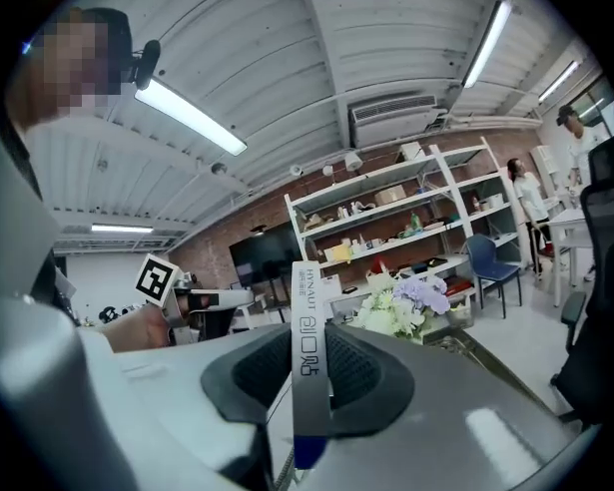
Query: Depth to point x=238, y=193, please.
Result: about 2.86 m
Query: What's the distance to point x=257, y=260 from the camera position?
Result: about 2.17 m
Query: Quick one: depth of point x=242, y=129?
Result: about 1.53 m
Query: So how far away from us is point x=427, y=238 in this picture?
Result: about 1.85 m
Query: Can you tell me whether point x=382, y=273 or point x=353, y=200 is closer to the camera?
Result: point x=382, y=273
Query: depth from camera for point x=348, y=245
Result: about 1.83 m
